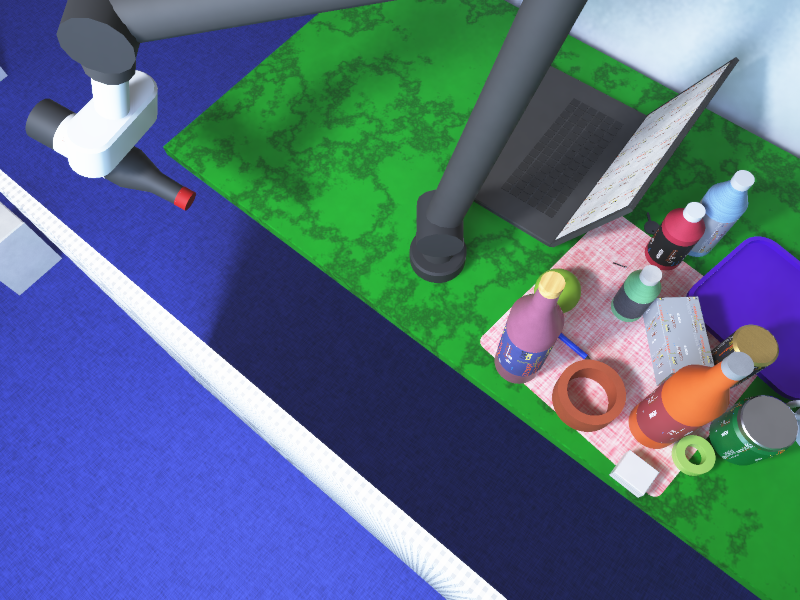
| the jar at 754,430 z-depth | 36 inches |
| the spot at pixel 709,273 depth | 44 inches |
| the spot at pixel 490,48 compared to the bottle at 687,401, nearer | the bottle at 687,401 |
| the spot at pixel 482,205 z-depth | 47 inches |
| spatial distance the spot at pixel 482,205 to the bottle at 687,401 | 20 inches |
| camera depth of the spot at pixel 230,455 | 74 inches |
| nearest to cam (the spot at pixel 377,271|the spot at pixel 71,92) | the spot at pixel 377,271 |
| camera-to-spot at pixel 630,307 distance | 41 inches |
